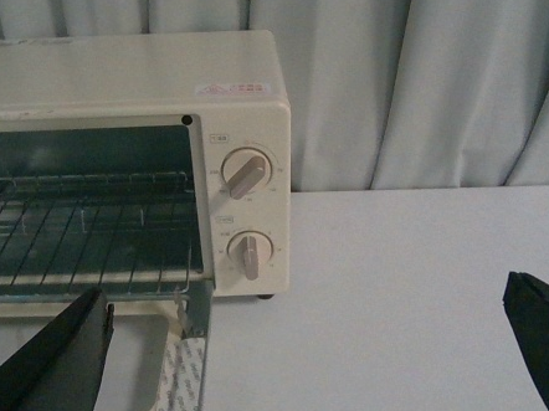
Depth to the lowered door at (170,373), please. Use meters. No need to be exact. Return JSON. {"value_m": 0.40}
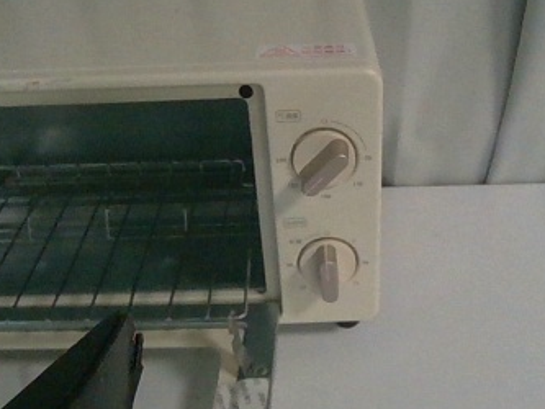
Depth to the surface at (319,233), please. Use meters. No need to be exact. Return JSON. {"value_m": 0.39}
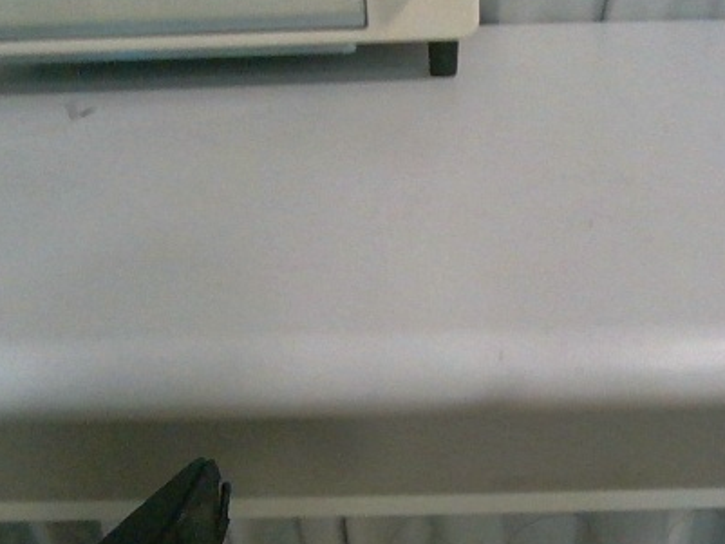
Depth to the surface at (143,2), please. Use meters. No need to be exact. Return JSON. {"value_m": 0.44}
